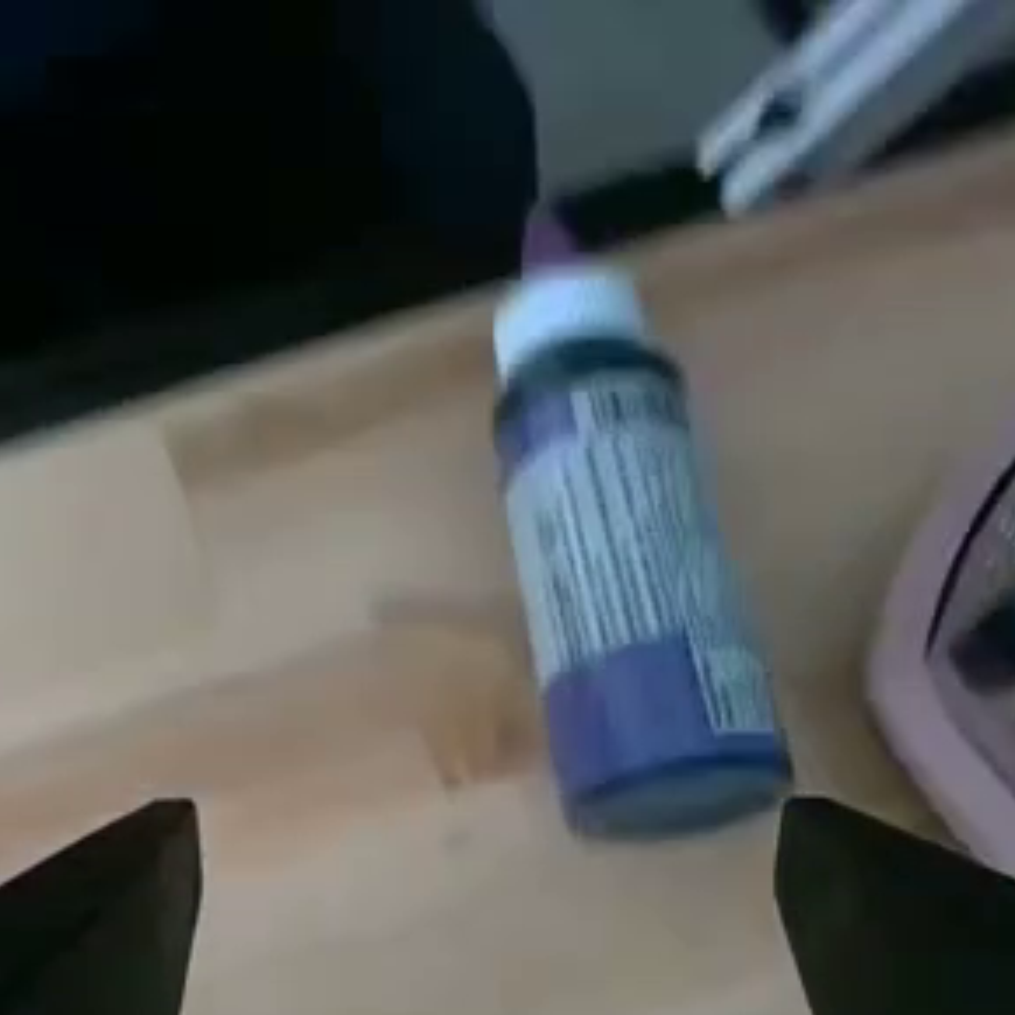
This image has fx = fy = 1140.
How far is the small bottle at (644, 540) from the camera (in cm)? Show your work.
Real span ≈ 3.1 cm
Edges: (517, 570), (714, 524)
Span in the image = √((714 − 517)² + (570 − 524)²) = 202 px
Depth = focal length × real span ÷ span in the image = 1140 × 3.1 ÷ 202 = 17.5 cm
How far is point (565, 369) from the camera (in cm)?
18.3
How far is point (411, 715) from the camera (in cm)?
19.8
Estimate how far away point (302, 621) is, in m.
0.206
